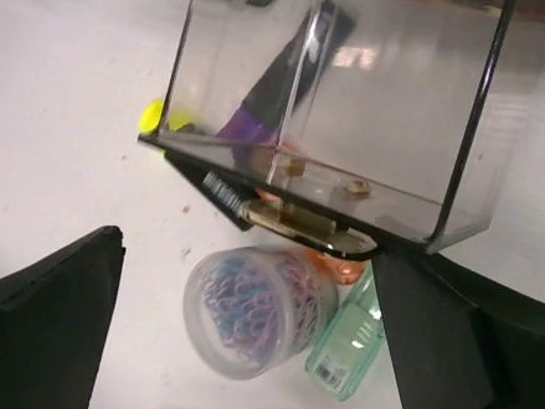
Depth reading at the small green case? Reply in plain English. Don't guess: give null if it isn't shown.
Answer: 24.0cm or so.
